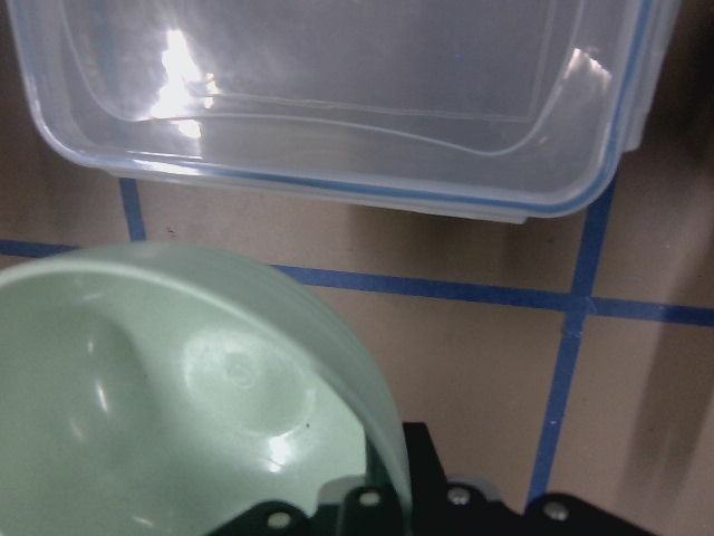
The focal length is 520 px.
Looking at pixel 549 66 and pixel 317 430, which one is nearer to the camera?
pixel 317 430

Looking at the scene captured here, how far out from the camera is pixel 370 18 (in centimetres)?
22.5

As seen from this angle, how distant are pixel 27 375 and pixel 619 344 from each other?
0.840 ft

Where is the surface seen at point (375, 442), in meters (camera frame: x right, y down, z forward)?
(0.004, 0.040, 0.118)

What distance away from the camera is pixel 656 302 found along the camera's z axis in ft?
0.826

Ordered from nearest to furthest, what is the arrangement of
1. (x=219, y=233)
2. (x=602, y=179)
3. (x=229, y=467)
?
(x=602, y=179) < (x=229, y=467) < (x=219, y=233)

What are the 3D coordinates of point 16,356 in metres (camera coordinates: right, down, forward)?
(-0.097, 0.025, 0.146)

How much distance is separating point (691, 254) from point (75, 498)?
0.883ft

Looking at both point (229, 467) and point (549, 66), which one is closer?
point (229, 467)

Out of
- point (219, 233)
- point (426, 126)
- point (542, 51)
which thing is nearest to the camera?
point (542, 51)

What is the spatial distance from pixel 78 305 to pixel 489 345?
20.0 cm

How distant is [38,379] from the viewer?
15.4 centimetres

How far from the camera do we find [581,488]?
11.95 inches

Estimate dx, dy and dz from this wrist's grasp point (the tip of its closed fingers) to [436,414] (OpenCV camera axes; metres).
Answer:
(0.033, 0.027, 0.140)

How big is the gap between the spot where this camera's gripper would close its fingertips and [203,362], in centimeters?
7.2

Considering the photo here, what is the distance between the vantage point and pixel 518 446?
0.983 ft

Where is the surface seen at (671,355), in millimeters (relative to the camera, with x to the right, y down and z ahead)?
(157, 44, 261)

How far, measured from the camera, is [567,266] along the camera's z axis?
0.253 meters

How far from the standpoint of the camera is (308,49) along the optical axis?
234 millimetres

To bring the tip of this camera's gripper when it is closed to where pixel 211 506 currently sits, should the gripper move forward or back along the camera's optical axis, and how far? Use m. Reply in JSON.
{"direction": "forward", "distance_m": 0.023}

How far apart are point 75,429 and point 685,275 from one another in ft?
0.860

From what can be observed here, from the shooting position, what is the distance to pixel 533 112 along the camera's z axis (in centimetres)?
22.7

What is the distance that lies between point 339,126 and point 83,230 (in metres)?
0.163

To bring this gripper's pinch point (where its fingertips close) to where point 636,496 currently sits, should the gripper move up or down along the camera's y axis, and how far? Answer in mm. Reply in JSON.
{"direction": "down", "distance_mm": 75}

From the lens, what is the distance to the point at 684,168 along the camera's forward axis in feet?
0.742

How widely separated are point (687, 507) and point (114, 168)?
345mm

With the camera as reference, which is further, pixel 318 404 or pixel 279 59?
pixel 279 59
